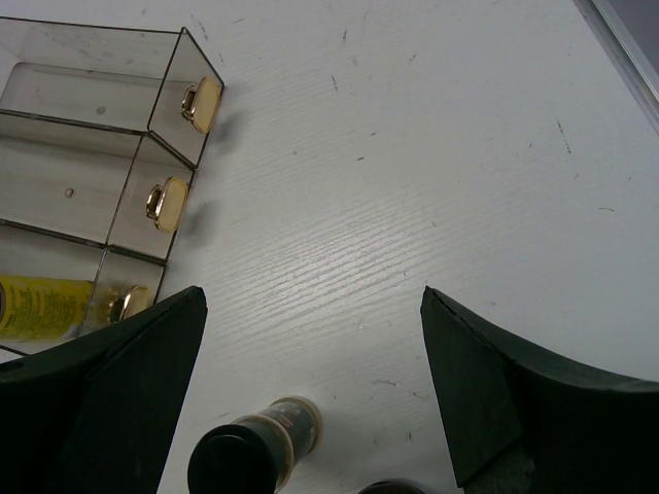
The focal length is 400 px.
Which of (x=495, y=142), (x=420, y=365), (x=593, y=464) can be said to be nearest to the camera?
(x=593, y=464)

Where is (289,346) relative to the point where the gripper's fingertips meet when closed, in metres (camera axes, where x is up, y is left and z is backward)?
(-0.049, 0.022, -0.134)

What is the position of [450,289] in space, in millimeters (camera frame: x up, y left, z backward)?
(-25, -81, -272)

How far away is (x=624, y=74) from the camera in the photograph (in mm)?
281

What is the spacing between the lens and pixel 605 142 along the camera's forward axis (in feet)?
0.896

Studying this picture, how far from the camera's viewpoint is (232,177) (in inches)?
12.54

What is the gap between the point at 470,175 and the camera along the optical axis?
0.937 feet

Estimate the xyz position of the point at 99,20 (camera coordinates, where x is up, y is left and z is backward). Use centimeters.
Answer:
(22.0, 21.8, -37.6)

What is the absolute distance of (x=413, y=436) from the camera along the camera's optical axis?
25.8cm

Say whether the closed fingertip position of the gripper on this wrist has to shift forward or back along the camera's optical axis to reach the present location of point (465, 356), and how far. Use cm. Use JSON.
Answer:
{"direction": "back", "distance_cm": 4.5}

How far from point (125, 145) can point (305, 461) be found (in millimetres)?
280

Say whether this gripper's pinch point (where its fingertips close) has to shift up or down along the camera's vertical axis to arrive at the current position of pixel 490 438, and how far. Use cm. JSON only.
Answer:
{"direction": "down", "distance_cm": 2.4}

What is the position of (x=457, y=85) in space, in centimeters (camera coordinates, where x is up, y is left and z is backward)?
(12.6, -9.6, -30.1)

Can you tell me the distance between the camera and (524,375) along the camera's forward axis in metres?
0.074

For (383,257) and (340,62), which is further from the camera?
(340,62)

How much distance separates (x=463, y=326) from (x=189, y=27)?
37.1cm

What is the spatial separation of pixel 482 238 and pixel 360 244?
0.274 ft

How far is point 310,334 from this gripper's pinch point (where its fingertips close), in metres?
0.140

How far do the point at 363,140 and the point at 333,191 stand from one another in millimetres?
46

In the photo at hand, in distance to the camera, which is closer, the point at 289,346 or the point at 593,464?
the point at 593,464

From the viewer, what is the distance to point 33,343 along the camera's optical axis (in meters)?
0.246

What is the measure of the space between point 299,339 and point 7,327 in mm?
168

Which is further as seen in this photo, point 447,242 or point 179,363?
point 447,242

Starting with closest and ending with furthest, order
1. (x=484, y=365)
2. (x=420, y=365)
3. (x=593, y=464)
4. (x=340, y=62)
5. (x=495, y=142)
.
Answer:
(x=593, y=464)
(x=484, y=365)
(x=420, y=365)
(x=495, y=142)
(x=340, y=62)

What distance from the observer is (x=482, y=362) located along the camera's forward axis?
0.306 feet

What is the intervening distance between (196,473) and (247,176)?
211 mm

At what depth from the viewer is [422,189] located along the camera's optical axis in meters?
0.290
